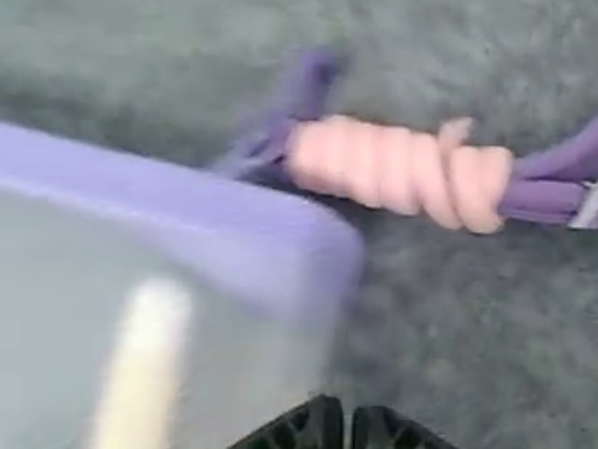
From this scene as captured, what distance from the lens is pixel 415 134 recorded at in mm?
162

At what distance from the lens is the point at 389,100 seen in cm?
17.5

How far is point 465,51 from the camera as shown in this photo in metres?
0.178

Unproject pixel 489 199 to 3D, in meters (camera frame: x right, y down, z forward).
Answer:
(0.037, -0.005, 0.156)

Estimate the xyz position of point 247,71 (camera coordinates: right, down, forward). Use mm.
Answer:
(-11, -32, 179)

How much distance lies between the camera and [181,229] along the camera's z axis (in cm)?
15.9

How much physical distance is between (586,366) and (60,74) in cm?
12.4

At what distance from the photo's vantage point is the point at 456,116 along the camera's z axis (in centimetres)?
17.3

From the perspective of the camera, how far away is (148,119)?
0.177 metres

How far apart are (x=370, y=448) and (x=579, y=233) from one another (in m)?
0.077

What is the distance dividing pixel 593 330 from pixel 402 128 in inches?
2.21

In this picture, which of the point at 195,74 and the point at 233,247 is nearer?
the point at 233,247

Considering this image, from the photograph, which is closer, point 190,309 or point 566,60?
point 190,309

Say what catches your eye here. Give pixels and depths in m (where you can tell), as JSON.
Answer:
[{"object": "pink knot", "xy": [395, 166], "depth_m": 0.158}, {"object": "clear purple-rimmed pouch", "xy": [89, 157]}]

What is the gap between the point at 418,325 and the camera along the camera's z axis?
0.160 m

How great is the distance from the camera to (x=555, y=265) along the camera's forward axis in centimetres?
16.2

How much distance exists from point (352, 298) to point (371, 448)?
0.053 metres
